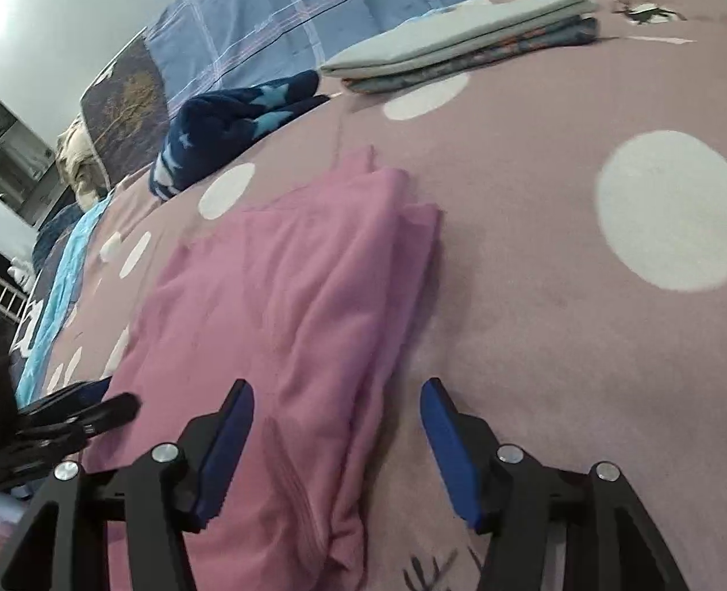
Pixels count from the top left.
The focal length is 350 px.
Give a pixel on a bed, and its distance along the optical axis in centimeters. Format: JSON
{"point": [506, 179], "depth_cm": 14.0}
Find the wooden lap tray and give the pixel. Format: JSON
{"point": null}
